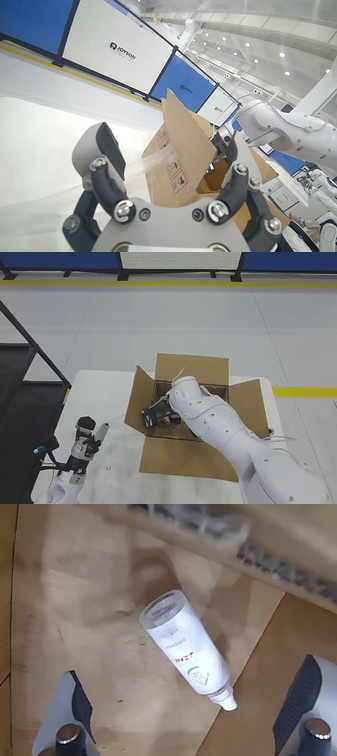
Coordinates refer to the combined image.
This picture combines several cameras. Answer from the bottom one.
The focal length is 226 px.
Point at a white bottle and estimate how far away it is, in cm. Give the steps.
Position in the image: (186, 644)
Edges: (175, 667), (213, 642)
Apparent size = sqrt((213 - 175)^2 + (667 - 642)^2) = 45 px
Physical size ≈ 3.8 cm
Distance = focal length * physical size / apparent size = 226 * 3.8 / 45 = 19.1 cm
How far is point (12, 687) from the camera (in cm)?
20.1
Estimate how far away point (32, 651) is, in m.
0.189
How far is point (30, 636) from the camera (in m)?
0.182
